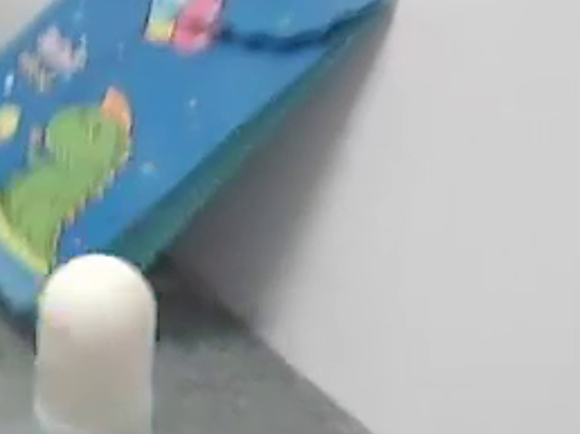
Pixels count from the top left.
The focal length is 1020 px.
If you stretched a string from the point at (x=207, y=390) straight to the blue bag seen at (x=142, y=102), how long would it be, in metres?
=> The direct distance between the point at (x=207, y=390) and the blue bag seen at (x=142, y=102) works out to 0.161 metres.
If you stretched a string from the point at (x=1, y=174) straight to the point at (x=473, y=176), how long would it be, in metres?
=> The direct distance between the point at (x=1, y=174) and the point at (x=473, y=176) works out to 0.257 metres.
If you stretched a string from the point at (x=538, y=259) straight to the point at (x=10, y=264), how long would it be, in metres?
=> The direct distance between the point at (x=538, y=259) and the point at (x=10, y=264) works out to 0.269 metres.
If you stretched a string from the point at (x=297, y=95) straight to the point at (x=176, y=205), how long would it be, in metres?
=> The direct distance between the point at (x=297, y=95) and the point at (x=176, y=205) works out to 0.085 metres.
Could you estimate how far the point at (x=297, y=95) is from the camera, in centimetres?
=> From the viewpoint of this photo, the point at (x=297, y=95) is 54.4 centimetres away.
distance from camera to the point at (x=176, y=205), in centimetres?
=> The camera is separated from the point at (x=176, y=205) by 53.2 centimetres.
